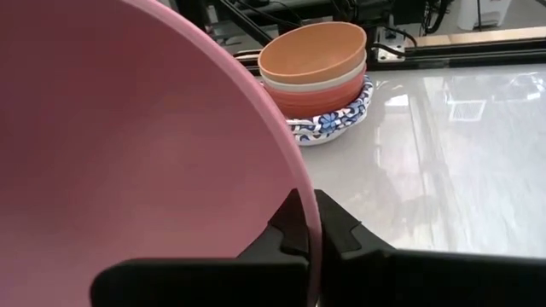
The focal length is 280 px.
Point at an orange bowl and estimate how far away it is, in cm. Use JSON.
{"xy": [311, 49], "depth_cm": 43.2}
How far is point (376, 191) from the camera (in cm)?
35.4
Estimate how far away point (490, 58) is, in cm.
48.7
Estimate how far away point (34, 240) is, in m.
0.137
